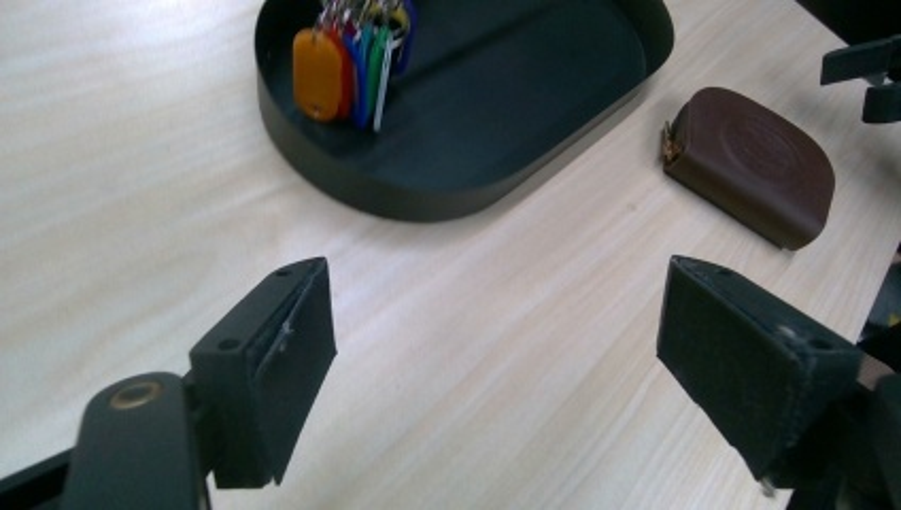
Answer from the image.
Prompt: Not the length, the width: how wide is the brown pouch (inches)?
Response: 4.2 inches

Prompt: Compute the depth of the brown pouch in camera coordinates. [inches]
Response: 11.1 inches

